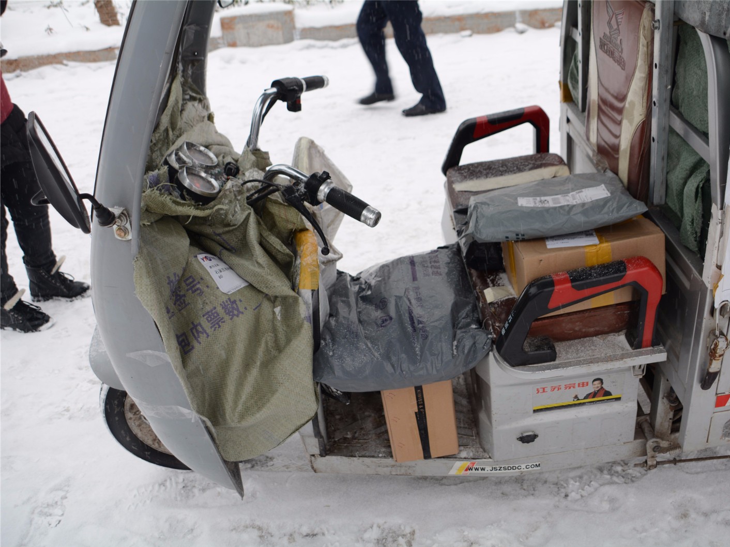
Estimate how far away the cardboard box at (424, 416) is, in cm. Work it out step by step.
Edges: (416, 386), (428, 459)
Actual span ≈ 23.8 cm
Span in the image = √((428 − 416)² + (459 − 386)²) = 74 px
Focal length ≈ 610 px
Depth = focal length × actual span / span in the image = 610 × 23.8 / 74 = 196.2 cm
